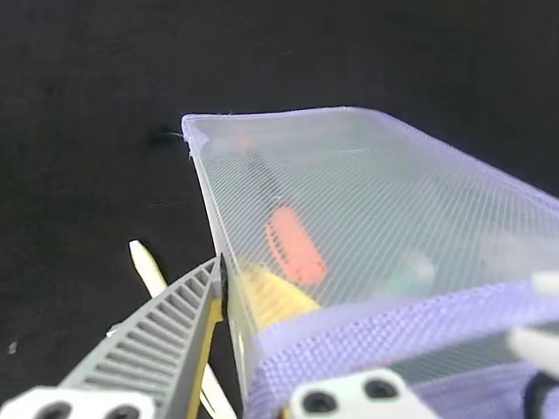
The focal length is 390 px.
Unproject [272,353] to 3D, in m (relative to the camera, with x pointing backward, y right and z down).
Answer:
(-0.090, -0.002, 0.033)

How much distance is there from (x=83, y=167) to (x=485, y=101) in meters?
0.30

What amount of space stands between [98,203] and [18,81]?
107 millimetres

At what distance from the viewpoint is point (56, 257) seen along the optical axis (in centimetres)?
27.7

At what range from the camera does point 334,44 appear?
0.993 ft

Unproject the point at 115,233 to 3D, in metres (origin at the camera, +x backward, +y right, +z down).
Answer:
(-0.281, -0.116, 0.018)

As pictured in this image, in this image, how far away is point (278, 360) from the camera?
0.288 feet

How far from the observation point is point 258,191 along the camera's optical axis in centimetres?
23.0

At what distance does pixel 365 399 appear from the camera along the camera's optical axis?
0.246 ft

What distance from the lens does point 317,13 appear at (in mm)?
304

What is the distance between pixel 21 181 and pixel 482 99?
34.7 cm

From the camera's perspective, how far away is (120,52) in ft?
0.96

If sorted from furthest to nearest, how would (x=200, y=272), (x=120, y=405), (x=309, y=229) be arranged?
(x=309, y=229) > (x=200, y=272) > (x=120, y=405)

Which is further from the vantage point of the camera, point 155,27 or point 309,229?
point 155,27

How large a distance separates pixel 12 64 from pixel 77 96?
0.05 m

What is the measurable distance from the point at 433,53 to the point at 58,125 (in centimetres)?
28.5

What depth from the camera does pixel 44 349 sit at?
27.1 cm

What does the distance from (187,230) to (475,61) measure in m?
0.26

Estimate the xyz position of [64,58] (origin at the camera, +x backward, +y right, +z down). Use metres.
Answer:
(-0.288, -0.157, -0.110)

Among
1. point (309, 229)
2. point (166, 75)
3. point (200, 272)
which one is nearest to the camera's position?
point (200, 272)

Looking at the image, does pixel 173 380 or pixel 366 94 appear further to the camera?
pixel 366 94

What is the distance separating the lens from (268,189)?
23.2 centimetres
